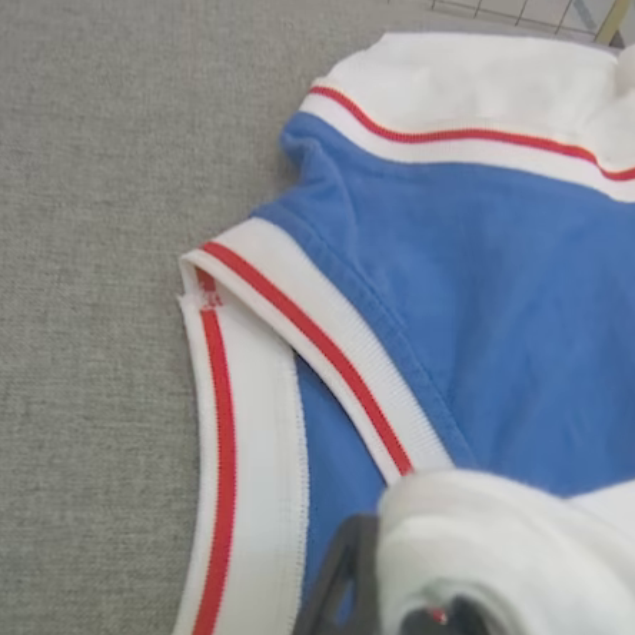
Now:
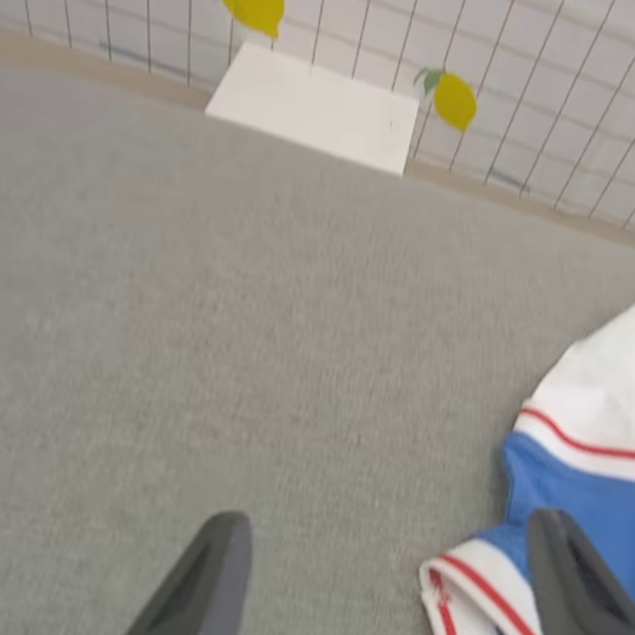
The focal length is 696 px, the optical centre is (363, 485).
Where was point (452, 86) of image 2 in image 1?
out of view
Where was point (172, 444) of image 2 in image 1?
out of view
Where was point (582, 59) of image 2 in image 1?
out of view
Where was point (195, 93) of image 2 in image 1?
out of view
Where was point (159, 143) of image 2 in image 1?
out of view
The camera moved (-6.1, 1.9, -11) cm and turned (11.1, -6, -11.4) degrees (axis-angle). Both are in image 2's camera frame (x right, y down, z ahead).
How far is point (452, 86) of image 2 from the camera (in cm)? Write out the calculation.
In image 1: out of view, so can't triangulate
Depth by eye ~ 81.3 cm
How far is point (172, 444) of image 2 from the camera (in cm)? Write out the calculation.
In image 1: out of view, so can't triangulate
Depth by eye ~ 26.9 cm
